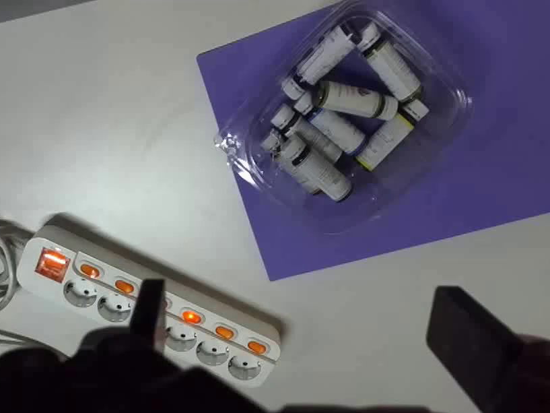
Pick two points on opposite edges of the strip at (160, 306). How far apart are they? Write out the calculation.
Physical span ~ 31.5 cm
Edges: (28, 242), (277, 363)
Span in the image = sqrt((277 - 28)**2 + (363 - 242)**2) = 277 px
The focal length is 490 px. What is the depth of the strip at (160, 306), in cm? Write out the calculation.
Depth = focal length * physical span / span in the image = 490 * 31.5 / 277 = 55.7 cm
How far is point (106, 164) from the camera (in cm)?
53.6
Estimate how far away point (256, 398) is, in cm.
65.6
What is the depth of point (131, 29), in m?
0.476
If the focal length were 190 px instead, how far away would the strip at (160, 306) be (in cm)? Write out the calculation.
Depth = focal length * physical span / span in the image = 190 * 31.5 / 277 = 21.6 cm
